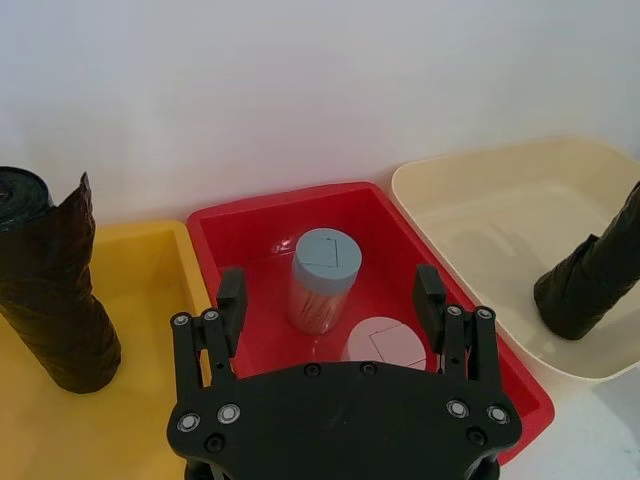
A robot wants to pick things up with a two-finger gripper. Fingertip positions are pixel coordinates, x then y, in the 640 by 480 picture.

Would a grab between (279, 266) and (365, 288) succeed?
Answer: Yes

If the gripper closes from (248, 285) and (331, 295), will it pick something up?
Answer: No

